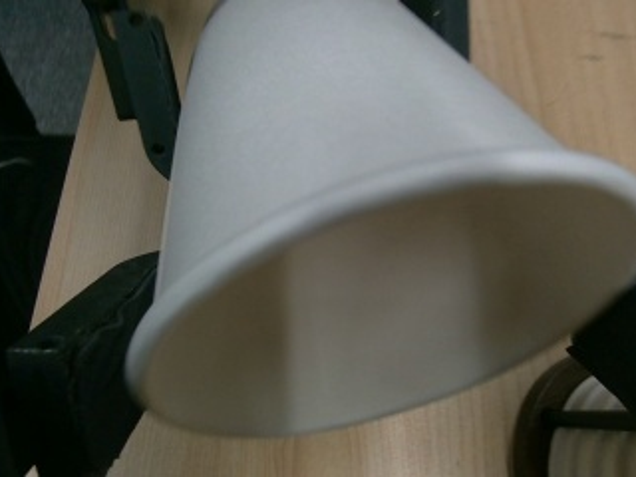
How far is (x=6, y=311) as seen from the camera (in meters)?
0.29

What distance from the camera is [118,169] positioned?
0.22 m

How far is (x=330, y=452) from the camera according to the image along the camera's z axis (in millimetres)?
183

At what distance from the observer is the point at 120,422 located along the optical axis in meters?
0.07

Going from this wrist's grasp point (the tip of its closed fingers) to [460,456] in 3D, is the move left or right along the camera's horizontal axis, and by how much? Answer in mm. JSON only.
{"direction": "right", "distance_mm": 47}

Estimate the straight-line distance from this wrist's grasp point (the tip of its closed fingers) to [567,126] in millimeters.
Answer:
200

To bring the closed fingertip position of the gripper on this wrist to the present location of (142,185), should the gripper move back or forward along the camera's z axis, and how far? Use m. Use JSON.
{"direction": "forward", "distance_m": 0.109}

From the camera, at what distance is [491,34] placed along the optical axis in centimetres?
26.6

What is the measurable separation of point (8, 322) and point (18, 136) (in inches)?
8.11

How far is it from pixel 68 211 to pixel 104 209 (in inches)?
0.66

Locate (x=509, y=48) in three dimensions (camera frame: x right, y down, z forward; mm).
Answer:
(120, -118, 262)

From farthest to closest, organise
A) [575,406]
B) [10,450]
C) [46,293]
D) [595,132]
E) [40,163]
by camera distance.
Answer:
[40,163] → [595,132] → [46,293] → [575,406] → [10,450]

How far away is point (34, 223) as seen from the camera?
328mm

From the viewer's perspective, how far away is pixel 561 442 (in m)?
0.17

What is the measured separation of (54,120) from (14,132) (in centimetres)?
54.0

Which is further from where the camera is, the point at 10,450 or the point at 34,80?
the point at 34,80

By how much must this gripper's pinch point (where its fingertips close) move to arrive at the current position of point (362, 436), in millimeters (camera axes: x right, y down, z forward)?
(5, 79, 74)

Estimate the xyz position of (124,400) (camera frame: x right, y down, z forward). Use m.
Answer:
(-0.029, 0.024, 0.066)

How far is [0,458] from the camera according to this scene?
0.168 feet

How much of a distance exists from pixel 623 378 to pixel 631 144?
0.746ft

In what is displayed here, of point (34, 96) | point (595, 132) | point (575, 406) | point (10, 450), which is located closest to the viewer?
point (10, 450)

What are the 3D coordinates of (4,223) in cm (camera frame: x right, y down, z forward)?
(-22.6, -1.1, 32.2)

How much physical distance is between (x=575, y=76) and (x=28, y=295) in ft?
1.25

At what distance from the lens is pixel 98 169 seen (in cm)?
22.2

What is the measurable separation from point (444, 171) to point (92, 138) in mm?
231

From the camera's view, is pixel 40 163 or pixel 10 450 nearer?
pixel 10 450

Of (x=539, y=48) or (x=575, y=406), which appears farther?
(x=539, y=48)
